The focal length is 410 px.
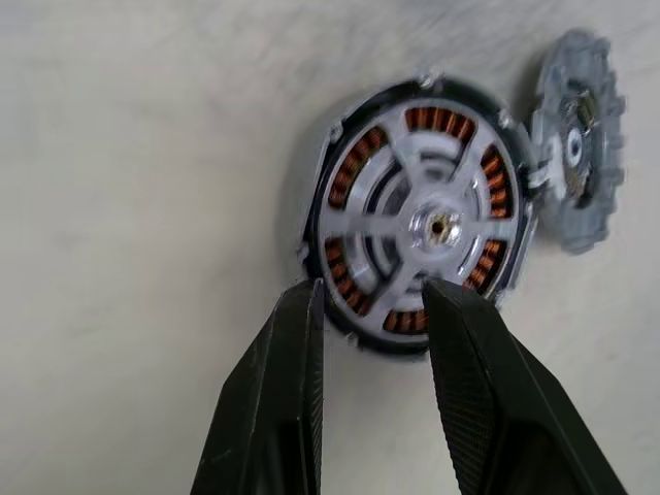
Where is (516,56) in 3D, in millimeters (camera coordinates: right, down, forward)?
(72, -73, 152)

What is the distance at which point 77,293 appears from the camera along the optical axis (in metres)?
0.101

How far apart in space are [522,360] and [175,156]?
0.092 metres

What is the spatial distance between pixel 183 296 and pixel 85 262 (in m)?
0.025

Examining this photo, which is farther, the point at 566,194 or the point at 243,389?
the point at 566,194

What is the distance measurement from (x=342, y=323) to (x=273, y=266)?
27mm

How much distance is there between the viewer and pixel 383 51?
127 mm

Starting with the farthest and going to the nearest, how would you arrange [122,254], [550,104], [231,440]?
[550,104]
[122,254]
[231,440]

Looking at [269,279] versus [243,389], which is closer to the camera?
[243,389]

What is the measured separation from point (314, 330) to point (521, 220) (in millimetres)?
99

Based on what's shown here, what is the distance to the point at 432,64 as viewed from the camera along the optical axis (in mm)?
136

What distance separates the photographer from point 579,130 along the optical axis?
0.531 feet

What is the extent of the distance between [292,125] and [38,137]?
63 millimetres

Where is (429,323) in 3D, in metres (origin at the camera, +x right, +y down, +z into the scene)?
(0.024, 0.017, 0.094)

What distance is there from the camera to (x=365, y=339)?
0.126 metres

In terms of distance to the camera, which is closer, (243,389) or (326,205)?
(243,389)

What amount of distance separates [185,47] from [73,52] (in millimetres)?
25

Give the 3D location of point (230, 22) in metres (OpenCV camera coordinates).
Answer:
(-0.025, -0.060, 0.108)

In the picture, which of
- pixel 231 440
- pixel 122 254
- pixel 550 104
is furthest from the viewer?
pixel 550 104

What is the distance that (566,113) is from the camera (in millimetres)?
156

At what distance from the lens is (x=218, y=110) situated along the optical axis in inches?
4.32

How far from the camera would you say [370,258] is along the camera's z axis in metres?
0.121

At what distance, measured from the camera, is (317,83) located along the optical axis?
12.0 centimetres
